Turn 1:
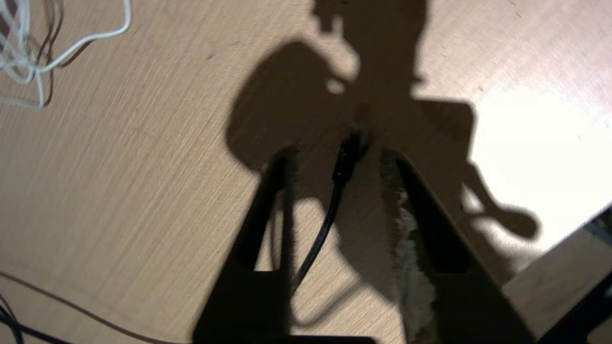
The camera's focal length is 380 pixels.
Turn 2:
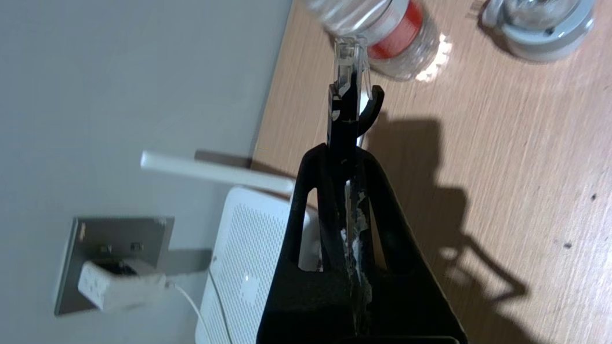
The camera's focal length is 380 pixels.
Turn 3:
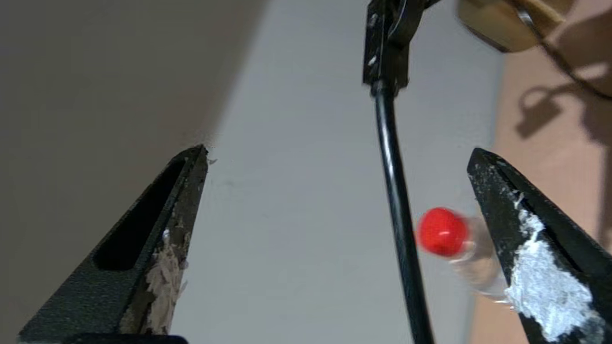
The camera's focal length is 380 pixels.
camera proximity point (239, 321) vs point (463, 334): point (239, 321)
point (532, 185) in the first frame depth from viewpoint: 0.211 m
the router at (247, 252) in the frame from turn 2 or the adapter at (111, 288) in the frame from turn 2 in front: the adapter
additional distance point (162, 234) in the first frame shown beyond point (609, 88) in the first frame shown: 0.136 m
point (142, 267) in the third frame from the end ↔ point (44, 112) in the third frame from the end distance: 0.171 m
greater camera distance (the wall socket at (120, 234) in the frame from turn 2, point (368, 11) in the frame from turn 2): the wall socket at (120, 234) in the frame from turn 2
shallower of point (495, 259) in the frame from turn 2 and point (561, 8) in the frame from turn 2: point (561, 8) in the frame from turn 2
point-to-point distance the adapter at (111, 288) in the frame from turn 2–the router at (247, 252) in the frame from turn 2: 0.157 m
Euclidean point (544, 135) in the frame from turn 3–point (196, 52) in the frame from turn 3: 0.425 m
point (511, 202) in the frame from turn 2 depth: 0.321 m
